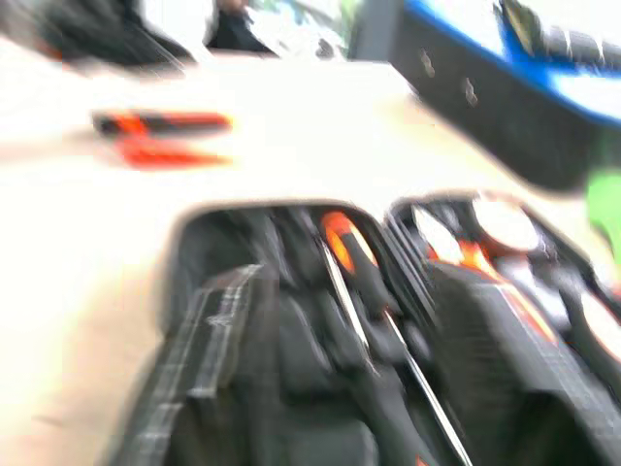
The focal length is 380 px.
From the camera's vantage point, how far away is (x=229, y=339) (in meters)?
0.063

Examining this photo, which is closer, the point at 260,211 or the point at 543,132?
the point at 260,211

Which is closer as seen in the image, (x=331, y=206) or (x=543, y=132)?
(x=331, y=206)

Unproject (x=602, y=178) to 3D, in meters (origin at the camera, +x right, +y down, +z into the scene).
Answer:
(0.275, -0.054, 0.349)

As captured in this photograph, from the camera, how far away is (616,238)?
332mm

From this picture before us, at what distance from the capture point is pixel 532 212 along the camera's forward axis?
0.303 metres

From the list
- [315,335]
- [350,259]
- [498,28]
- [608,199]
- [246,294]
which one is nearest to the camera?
[246,294]

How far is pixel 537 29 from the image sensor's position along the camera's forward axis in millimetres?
388

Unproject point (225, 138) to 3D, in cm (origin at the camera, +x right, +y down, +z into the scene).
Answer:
(-8.1, -10.0, 39.4)

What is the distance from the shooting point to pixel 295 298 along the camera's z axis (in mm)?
214

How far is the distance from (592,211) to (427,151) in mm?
169

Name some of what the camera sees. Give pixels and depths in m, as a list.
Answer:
- blue-topped case [505,92]: 0.404 m

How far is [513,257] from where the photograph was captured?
10.28 inches

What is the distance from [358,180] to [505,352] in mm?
309

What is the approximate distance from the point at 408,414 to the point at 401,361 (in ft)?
0.084

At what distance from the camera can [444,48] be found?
0.469 meters

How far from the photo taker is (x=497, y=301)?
7.0 centimetres

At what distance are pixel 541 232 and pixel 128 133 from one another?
1.179 feet
